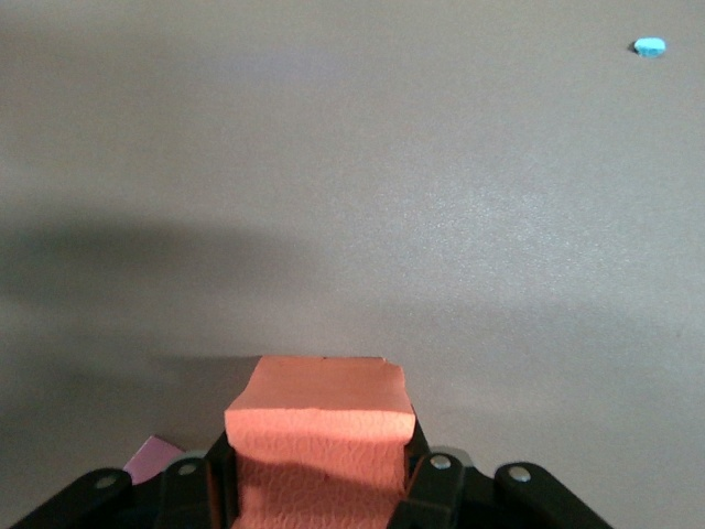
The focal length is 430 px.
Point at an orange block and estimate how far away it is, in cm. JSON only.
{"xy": [320, 429], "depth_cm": 11.9}
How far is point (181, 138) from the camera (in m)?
0.175
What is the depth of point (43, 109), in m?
0.171
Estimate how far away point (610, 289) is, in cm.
19.2
